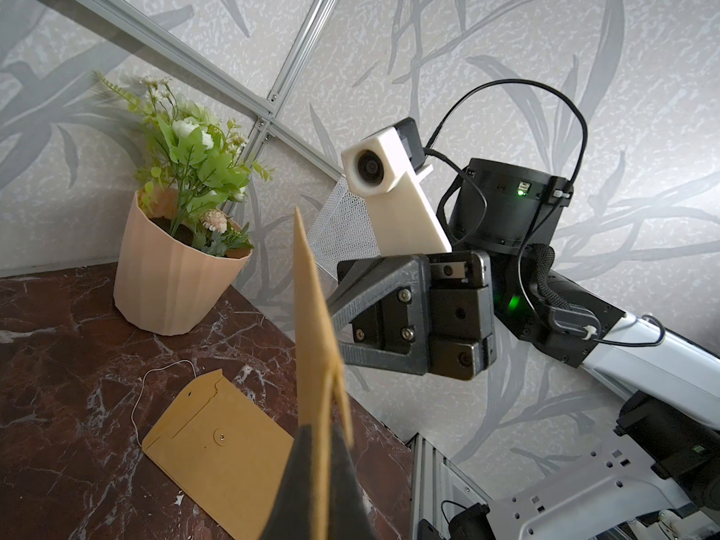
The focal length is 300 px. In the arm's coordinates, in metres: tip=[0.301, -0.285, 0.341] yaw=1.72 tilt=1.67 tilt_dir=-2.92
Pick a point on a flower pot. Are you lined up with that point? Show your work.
Flower pot: at (173, 280)
Where the gripper would land if it went straight down: below the picture
Offset right in the picture ≈ -0.141 m
Offset up in the picture ≈ 0.353 m
Picture right, in the arm's axes = (cos(yaw), sin(yaw)) = (cos(1.72), sin(1.72)) = (-0.149, 0.989)
Picture up, in the arm's axes = (-sin(yaw), cos(yaw)) = (-0.989, -0.149)
Move = offset right × picture right + offset up × picture up = -0.141 × (-0.149, 0.989) + 0.353 × (-0.989, -0.149) = (-0.328, -0.192) m
Goal = tip + move = (0.301, -0.285) + (-0.328, -0.192) = (-0.027, -0.477) m
Length of the move = √((-0.328)² + (-0.192)²) = 0.380 m
Lined up (within 0.02 m)? 0.380 ≥ 0.02, so no
